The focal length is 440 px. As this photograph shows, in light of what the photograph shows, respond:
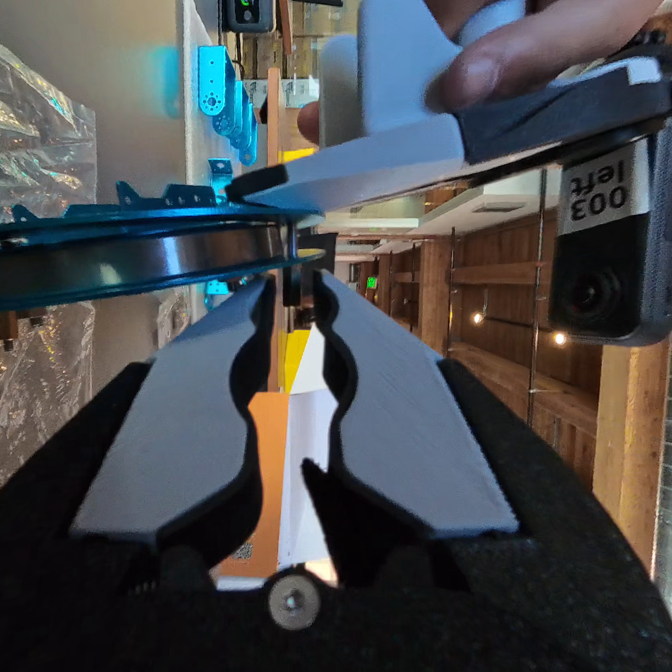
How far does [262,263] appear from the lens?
0.118 metres

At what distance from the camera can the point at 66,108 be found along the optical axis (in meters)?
0.190

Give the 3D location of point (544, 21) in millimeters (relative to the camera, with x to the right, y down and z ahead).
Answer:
(59, -92, 131)

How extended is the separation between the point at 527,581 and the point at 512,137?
112 mm

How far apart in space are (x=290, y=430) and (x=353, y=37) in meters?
0.558

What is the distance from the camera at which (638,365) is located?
2794 mm

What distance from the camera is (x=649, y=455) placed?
9.424 ft

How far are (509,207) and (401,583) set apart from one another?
5.166 m

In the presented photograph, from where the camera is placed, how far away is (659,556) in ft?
8.570

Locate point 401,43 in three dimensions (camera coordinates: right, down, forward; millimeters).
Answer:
(18, -86, 129)

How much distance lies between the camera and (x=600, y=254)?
197 mm

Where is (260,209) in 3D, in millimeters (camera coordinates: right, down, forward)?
(-22, -35, 119)

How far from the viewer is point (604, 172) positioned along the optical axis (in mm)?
197

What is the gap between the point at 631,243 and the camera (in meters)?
0.186

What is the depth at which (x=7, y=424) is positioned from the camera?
0.158 metres
